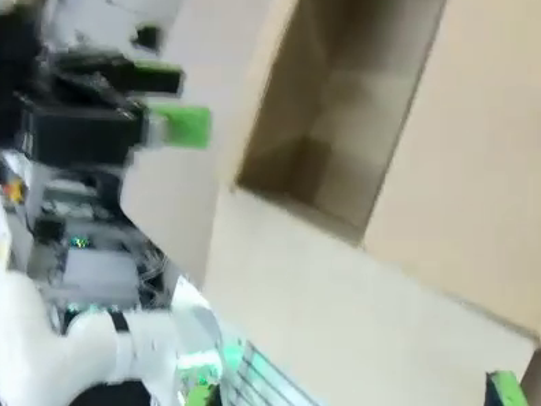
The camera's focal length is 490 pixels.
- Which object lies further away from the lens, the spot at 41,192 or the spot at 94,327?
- It would be the spot at 41,192.
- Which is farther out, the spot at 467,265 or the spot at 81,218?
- My answer is the spot at 81,218.
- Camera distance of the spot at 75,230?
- 217.8 cm, roughly.
